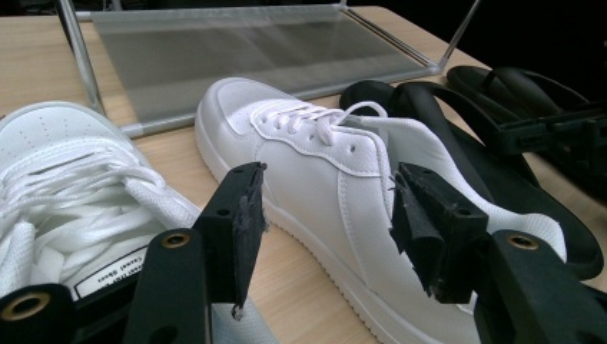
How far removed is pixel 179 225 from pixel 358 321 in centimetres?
14.5

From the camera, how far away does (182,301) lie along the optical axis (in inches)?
2.07

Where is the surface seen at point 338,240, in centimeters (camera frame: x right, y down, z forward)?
(2.0, 3.9, 17.8)

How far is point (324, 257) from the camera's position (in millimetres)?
211

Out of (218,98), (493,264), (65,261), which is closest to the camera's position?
(493,264)

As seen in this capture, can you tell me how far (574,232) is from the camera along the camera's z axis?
0.873 feet

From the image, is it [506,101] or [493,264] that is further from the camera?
[506,101]

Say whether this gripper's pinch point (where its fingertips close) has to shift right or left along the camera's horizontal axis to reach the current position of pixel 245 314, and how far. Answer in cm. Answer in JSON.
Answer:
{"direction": "left", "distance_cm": 2.9}

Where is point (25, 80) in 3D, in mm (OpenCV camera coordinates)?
(-277, -90, 306)

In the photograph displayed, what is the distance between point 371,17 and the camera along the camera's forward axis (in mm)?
622

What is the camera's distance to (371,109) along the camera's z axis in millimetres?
207

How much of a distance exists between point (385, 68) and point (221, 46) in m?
0.24

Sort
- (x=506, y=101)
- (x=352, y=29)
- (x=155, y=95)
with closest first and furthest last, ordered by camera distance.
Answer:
1. (x=155, y=95)
2. (x=506, y=101)
3. (x=352, y=29)

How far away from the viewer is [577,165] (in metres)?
0.35

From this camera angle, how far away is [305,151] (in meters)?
0.18

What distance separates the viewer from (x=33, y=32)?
36.9 cm

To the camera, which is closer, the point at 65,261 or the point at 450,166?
the point at 65,261

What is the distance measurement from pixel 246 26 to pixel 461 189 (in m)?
0.42

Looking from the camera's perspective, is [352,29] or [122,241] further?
[352,29]

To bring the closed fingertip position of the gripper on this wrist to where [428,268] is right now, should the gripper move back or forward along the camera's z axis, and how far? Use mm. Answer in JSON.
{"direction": "back", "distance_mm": 33}

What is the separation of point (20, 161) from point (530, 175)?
0.40m

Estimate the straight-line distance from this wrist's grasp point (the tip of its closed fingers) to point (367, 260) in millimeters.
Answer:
69

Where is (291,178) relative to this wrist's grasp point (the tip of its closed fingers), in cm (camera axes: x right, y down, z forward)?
(-1.7, -0.4, 8.0)

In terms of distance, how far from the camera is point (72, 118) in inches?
7.99

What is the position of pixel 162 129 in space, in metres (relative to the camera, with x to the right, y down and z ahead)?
(-0.131, -0.039, 0.287)

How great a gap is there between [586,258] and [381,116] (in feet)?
0.70

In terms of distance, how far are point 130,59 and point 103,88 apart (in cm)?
6.3
